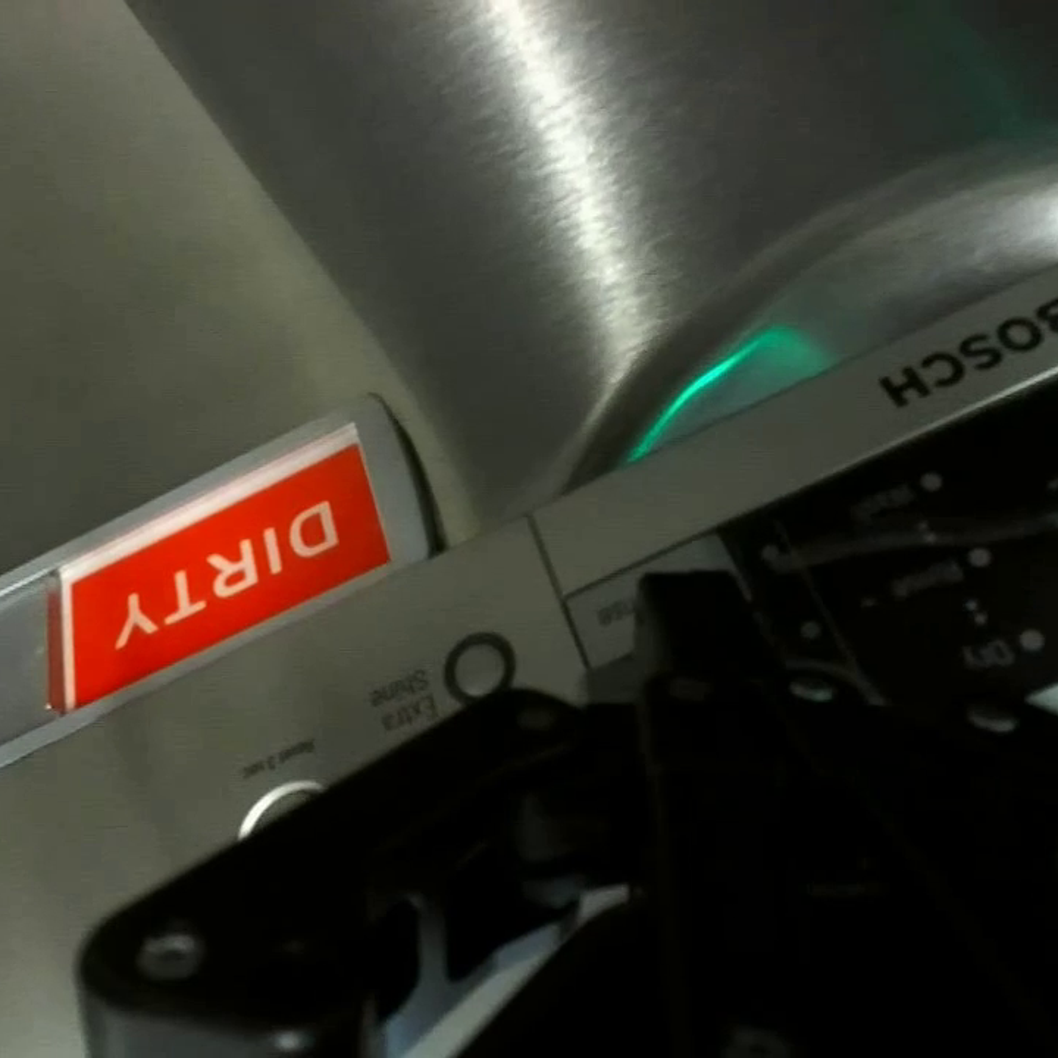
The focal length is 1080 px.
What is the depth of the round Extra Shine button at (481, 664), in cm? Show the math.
True span ≈ 1.3 cm
Endpoints: (443, 677), (513, 654)
Span in the image = √((513 - 443)² + (677 - 654)²) = 74 px
Depth = focal length × true span / span in the image = 1080 × 1.3 / 74 = 19.0 cm
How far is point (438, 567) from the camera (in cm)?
20.2
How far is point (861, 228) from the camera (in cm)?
23.1
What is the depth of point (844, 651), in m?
0.170
